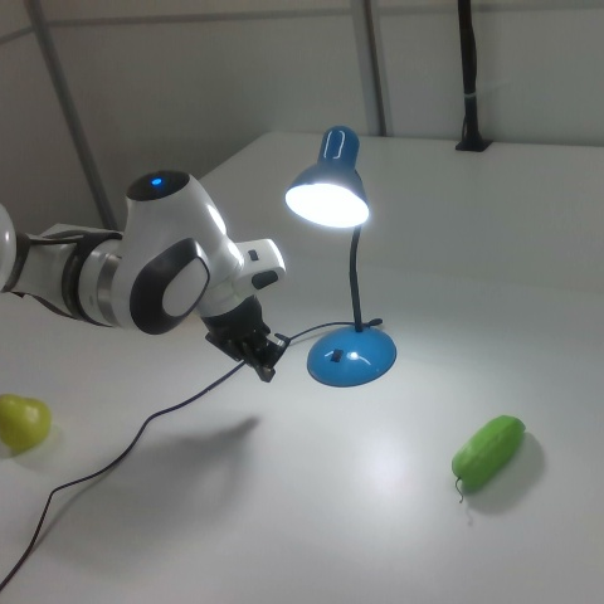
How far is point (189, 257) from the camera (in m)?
0.820
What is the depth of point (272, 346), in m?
1.005
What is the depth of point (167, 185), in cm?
82.0
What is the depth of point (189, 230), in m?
0.833
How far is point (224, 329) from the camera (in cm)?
95.5
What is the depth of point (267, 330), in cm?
99.8
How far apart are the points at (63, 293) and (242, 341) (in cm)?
24.4
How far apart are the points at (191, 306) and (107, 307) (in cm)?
8.7
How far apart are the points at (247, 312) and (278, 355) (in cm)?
7.9
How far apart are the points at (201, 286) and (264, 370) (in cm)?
25.0
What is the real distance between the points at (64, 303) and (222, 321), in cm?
18.6
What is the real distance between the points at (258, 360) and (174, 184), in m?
0.299
